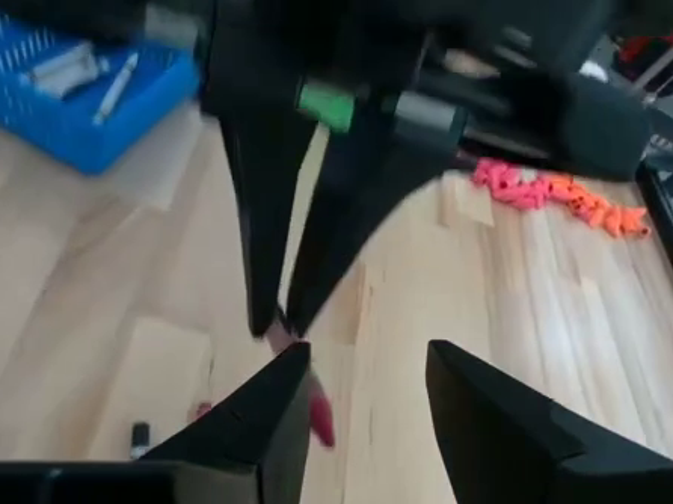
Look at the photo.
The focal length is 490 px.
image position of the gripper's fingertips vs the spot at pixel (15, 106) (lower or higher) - Lower.
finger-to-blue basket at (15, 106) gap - 27.6 cm.
